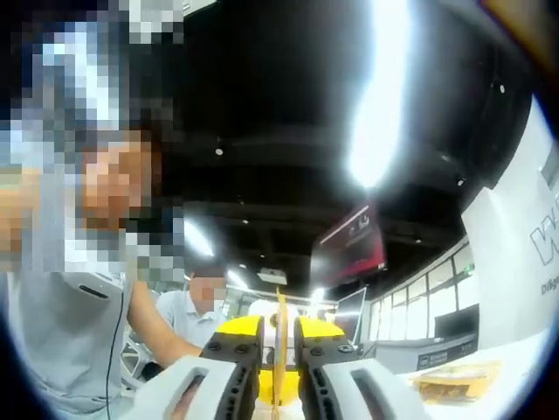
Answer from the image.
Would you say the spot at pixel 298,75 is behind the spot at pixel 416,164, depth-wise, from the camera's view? no
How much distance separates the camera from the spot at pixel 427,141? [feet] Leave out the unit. 5.2
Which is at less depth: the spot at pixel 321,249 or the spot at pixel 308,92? spot at pixel 321,249
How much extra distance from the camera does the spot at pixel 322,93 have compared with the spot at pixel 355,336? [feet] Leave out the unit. 2.8
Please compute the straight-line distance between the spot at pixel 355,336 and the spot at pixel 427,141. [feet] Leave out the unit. 7.6
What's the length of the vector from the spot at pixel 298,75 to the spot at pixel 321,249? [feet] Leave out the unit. 5.3
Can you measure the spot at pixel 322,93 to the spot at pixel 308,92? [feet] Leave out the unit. 0.5
